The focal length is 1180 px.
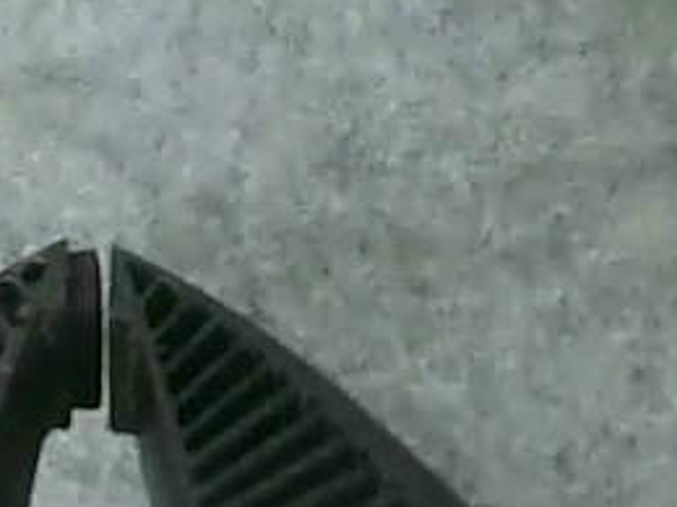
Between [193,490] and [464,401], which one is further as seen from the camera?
[464,401]

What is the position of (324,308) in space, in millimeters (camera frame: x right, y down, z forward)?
(-2, 6, 135)

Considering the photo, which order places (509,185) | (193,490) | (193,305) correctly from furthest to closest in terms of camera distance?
1. (509,185)
2. (193,305)
3. (193,490)

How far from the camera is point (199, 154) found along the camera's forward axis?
0.438 feet

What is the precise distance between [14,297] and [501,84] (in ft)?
0.195

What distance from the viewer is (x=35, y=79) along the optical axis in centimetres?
13.1

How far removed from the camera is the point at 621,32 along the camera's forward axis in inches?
5.41

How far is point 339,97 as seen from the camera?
13.5 cm

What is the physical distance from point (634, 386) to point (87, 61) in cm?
7.1

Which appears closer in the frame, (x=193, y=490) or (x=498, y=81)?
(x=193, y=490)

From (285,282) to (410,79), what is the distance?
0.089 feet

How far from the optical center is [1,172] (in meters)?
0.131

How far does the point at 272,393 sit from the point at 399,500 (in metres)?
0.017

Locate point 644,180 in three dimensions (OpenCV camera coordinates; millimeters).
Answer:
(34, -8, 138)

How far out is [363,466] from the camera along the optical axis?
0.326ft

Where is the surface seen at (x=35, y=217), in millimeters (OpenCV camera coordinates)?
(-34, -4, 132)

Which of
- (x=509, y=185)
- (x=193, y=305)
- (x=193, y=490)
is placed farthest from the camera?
(x=509, y=185)

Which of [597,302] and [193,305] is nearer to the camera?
[193,305]

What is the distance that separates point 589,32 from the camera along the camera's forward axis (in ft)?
0.450

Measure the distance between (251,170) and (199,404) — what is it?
36mm

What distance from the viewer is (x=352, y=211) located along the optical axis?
135 mm

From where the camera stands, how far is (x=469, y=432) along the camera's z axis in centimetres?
13.7
